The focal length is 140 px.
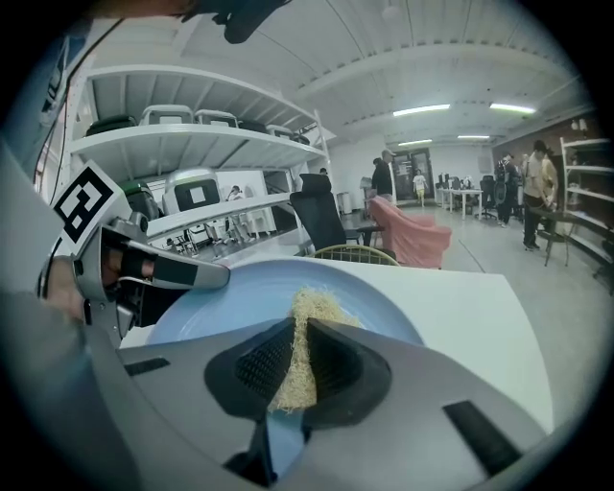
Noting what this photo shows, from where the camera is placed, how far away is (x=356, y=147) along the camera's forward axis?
4203 mm

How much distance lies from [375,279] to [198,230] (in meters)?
6.298

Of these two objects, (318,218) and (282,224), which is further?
(282,224)

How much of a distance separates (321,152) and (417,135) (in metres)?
5.012

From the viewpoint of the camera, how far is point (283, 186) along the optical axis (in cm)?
486.4

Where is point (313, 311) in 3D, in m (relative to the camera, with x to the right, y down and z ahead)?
(0.007, 0.052, 0.115)

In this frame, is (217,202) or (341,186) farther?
(341,186)

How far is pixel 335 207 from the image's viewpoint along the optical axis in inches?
48.26

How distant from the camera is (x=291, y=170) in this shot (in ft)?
5.863

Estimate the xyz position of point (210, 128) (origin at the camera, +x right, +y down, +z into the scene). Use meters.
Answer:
(-0.477, -0.608, 0.532)

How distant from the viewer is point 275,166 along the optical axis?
1572 millimetres

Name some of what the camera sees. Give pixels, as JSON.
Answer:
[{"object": "sponge", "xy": [310, 312]}, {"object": "plate", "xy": [221, 297]}]

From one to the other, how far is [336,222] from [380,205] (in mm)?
404

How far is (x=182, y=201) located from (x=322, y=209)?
92.6cm

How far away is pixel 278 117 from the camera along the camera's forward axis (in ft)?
3.794

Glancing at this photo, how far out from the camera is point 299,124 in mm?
1368

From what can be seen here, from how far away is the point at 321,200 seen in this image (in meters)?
1.120
